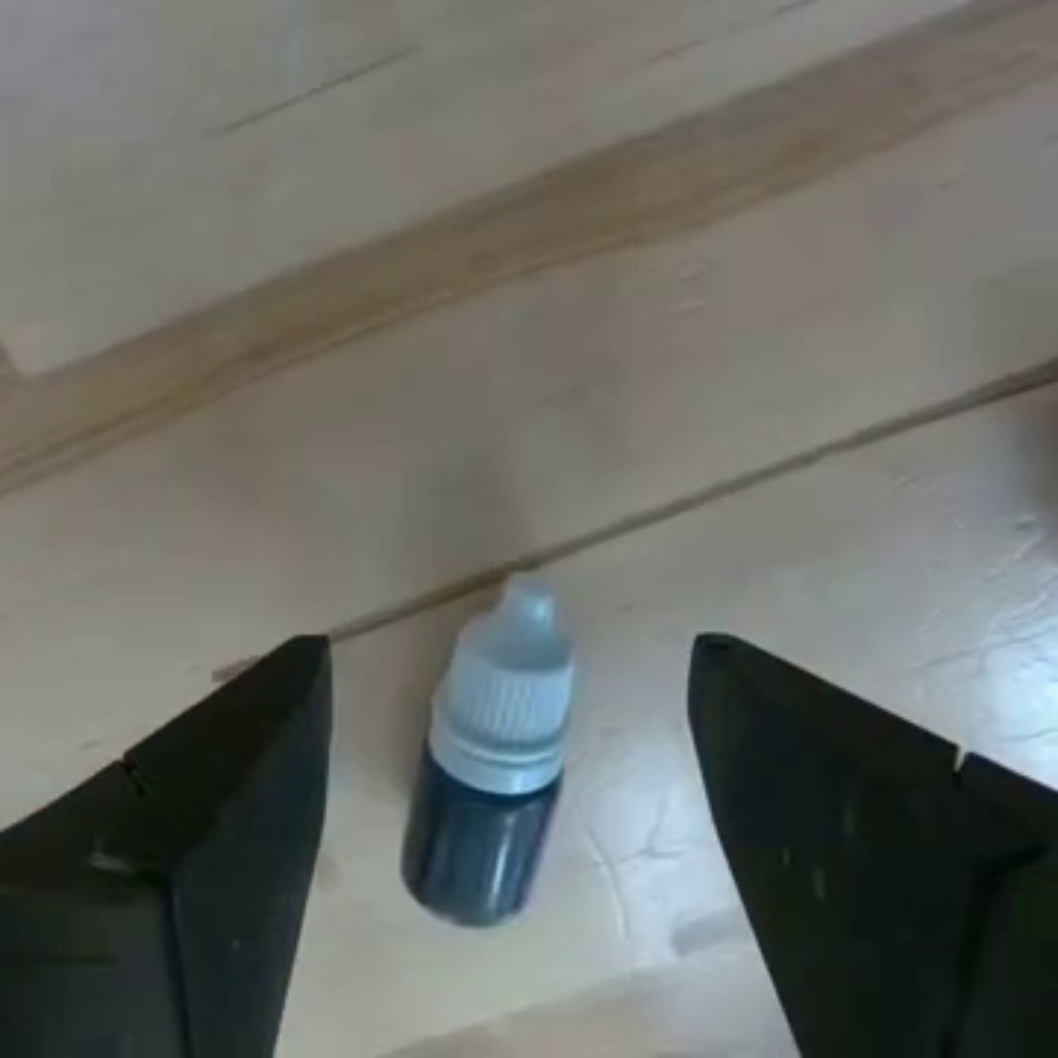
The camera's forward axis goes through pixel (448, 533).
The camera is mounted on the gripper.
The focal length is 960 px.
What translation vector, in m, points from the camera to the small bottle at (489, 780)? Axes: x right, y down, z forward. (0.006, 0.031, 0.118)
